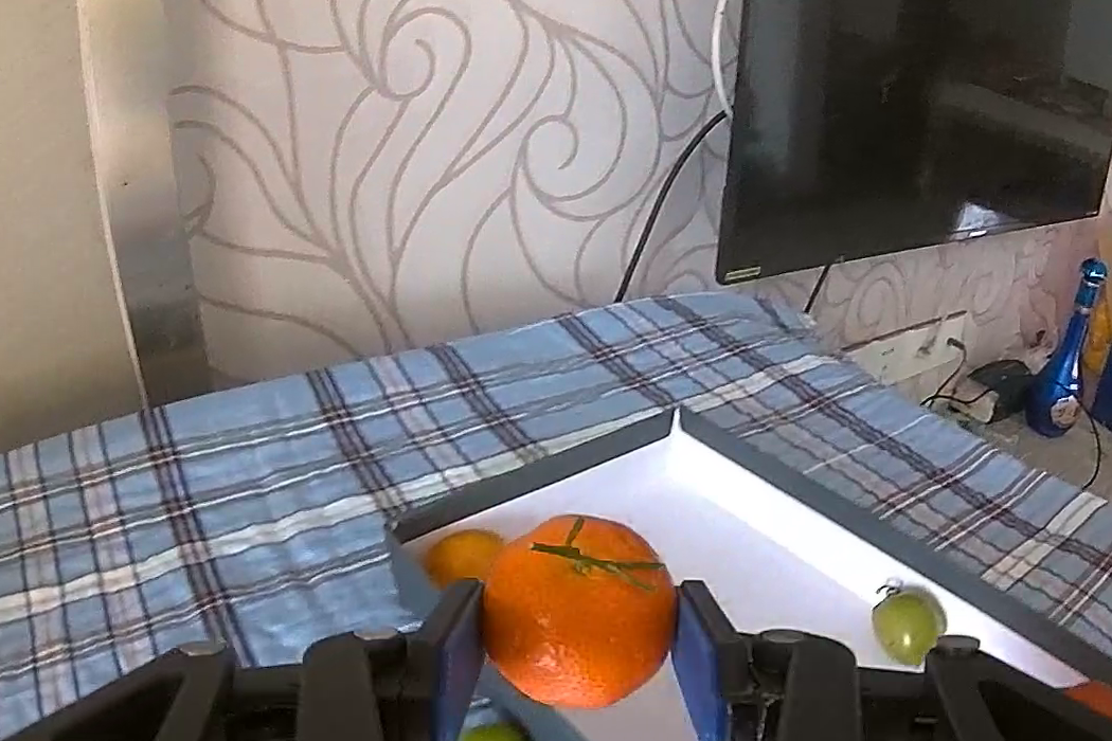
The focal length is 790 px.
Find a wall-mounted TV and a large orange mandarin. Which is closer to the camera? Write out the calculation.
Wall-mounted TV: pixel (922, 26), depth ≈ 70.6 cm
Large orange mandarin: pixel (580, 611), depth ≈ 13.2 cm
Compare the depths: 13.2 < 70.6
Answer: large orange mandarin
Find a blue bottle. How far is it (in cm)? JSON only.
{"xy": [1068, 365], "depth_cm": 114.6}
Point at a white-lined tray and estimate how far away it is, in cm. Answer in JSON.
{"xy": [753, 535], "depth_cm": 38.5}
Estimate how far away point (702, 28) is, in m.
0.679
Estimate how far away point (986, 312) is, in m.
1.220
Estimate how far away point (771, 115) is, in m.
0.655
